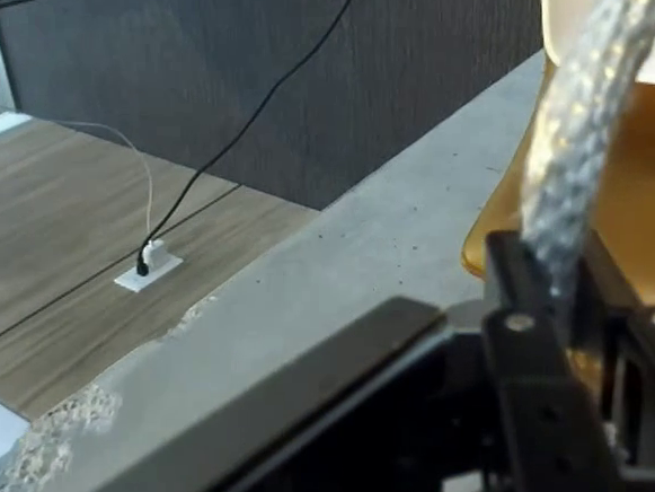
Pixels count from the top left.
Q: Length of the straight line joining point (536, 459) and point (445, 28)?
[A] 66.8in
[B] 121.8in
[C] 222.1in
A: A
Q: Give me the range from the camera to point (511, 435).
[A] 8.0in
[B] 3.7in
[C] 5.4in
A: B
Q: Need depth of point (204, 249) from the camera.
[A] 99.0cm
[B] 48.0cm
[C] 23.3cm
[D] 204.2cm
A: D
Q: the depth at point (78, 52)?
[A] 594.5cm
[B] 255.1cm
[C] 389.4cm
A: B
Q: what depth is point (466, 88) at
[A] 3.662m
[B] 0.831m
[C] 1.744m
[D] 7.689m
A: C
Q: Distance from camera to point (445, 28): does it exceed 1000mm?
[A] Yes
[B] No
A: A
